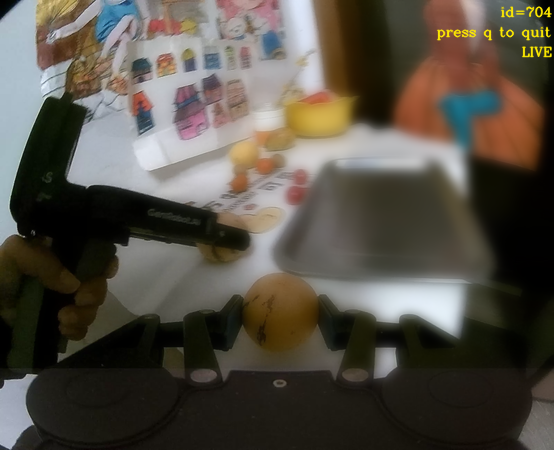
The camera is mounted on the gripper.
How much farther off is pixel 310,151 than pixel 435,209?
0.270m.

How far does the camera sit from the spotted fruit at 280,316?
0.115m.

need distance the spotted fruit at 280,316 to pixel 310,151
0.492m.

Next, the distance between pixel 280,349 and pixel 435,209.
0.261m.

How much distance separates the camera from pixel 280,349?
0.118m.

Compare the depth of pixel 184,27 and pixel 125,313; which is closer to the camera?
Pixel 125,313.

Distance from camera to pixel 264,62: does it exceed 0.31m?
Yes.

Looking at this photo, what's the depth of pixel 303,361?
0.156m.

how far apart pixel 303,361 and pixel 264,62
0.688m.

